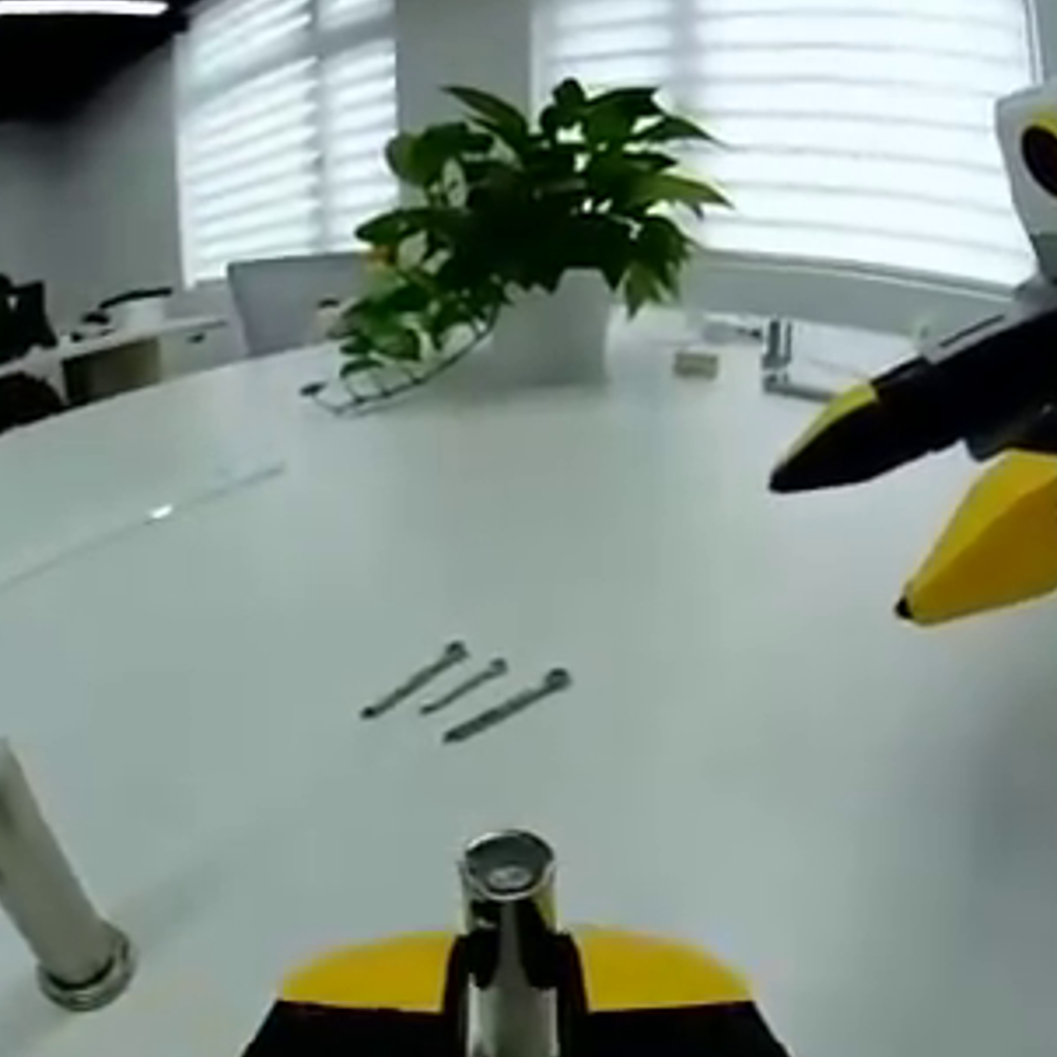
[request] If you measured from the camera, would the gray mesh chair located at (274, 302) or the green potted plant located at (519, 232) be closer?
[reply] The green potted plant
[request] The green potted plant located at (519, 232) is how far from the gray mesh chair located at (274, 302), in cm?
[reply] Roughly 102.6 centimeters
